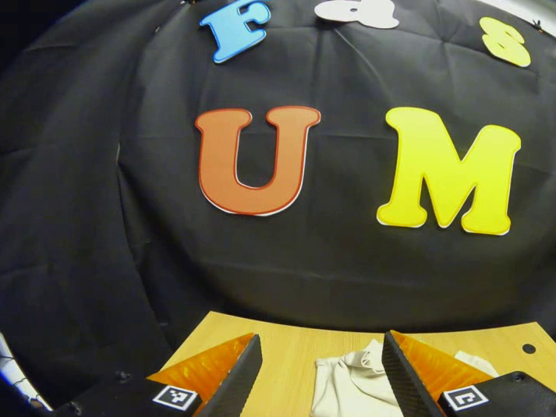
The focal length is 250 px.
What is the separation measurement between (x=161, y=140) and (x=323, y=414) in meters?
0.507

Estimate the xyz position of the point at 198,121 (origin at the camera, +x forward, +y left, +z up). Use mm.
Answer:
(354, 128, 152)

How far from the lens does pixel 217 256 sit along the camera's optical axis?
1.261 feet

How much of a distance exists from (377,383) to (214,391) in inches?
11.93

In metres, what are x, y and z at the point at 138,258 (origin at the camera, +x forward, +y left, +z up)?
(0.446, 0.291, -0.103)

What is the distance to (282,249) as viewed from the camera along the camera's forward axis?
357 mm

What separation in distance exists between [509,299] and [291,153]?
0.466 meters

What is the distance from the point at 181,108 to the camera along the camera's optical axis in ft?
1.184

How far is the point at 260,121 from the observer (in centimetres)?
33.0

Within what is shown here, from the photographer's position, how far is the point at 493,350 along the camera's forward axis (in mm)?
246

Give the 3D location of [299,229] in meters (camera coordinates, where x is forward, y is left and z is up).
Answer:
(0.346, -0.030, -0.033)

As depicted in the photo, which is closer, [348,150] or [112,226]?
[348,150]

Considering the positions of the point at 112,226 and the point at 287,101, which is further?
the point at 112,226

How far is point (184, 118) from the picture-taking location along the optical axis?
360 mm

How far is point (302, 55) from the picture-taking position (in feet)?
0.920

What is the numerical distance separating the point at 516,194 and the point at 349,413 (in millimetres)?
438

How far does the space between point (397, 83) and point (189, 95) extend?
1.028ft

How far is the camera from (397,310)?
13.65 inches

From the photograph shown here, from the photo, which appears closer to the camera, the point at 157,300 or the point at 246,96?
the point at 246,96

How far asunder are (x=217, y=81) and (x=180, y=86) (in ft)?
0.278

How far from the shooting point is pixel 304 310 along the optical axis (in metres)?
0.378
